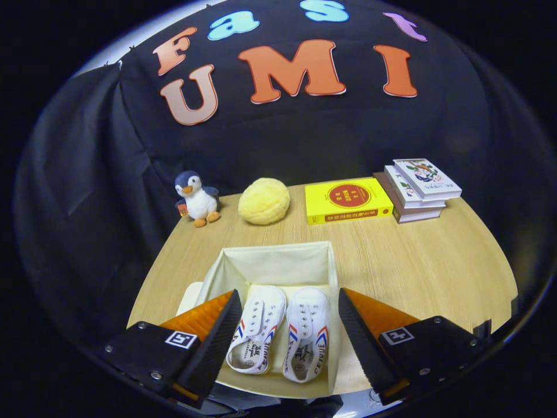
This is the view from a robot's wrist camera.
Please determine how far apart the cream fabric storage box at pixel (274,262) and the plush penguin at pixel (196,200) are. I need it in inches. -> roughly 17.4 in
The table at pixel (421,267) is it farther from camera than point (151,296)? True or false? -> false
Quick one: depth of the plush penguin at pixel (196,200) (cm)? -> roughly 62.8 cm
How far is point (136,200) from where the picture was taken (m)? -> roughly 0.813 m
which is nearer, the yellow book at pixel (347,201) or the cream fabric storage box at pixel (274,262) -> the cream fabric storage box
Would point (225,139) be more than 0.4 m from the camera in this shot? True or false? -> true
